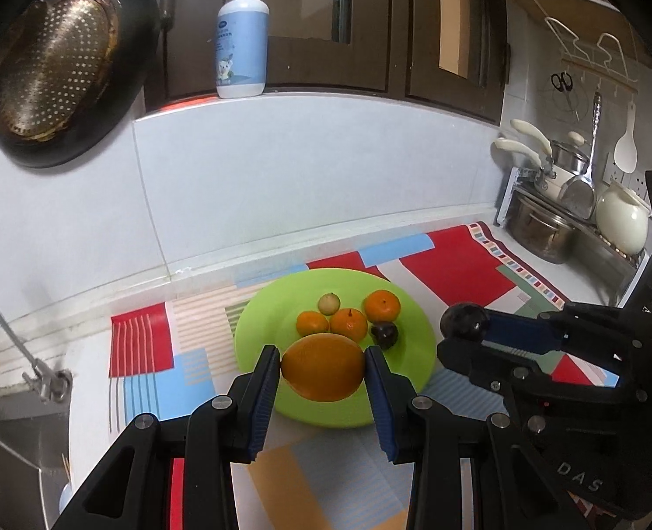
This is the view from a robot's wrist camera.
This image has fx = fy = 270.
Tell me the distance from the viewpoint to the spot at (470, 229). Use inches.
approx. 20.4 inches
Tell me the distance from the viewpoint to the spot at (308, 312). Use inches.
approx. 11.3 inches
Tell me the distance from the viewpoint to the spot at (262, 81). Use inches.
approx. 10.1 inches
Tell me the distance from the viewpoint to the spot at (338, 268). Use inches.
approx. 14.6 inches
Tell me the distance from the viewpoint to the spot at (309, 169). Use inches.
approx. 13.1 inches
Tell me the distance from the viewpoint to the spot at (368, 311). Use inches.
approx. 11.8 inches
